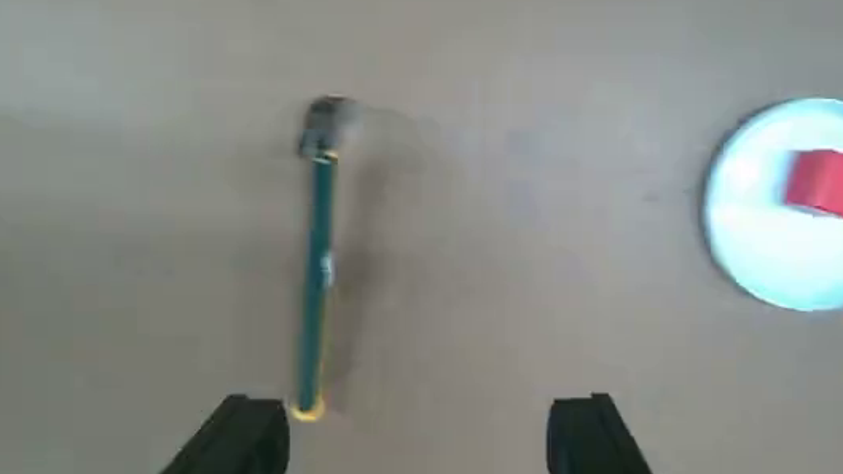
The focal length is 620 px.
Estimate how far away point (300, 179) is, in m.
0.55
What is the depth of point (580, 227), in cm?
55.3
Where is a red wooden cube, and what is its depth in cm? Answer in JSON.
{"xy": [834, 179], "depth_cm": 50.0}
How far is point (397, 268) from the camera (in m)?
0.56
